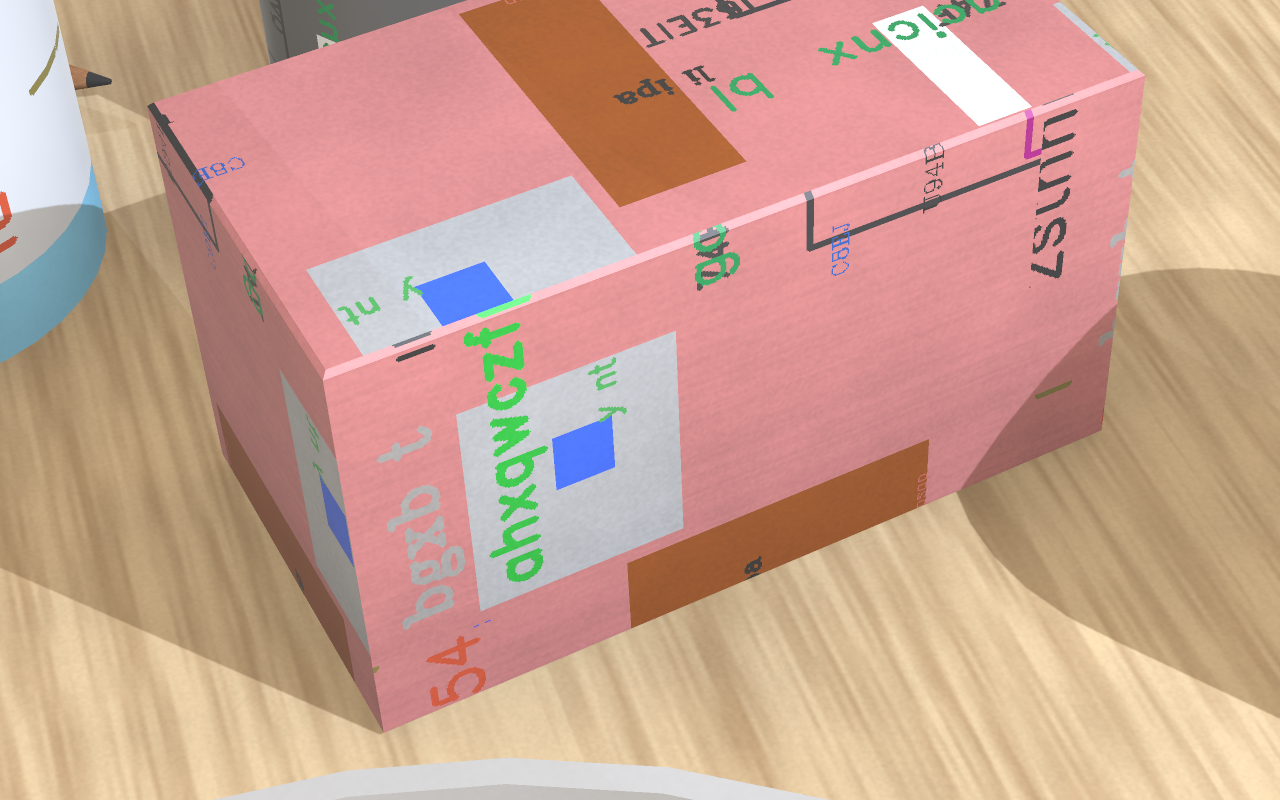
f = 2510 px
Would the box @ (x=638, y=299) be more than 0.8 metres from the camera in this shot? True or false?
false

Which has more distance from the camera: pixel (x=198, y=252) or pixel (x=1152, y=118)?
Farther: pixel (x=1152, y=118)

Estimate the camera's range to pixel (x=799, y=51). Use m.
It's roughly 0.349 metres from the lens.

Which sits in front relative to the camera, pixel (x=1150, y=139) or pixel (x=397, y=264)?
It's pixel (x=397, y=264).

